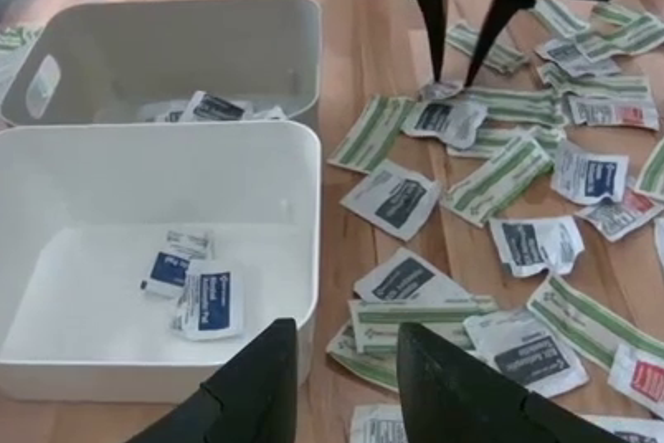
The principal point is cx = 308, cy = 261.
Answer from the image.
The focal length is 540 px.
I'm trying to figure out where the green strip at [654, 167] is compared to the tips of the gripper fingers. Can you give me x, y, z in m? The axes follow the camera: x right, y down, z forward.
(0.230, -0.084, 0.257)
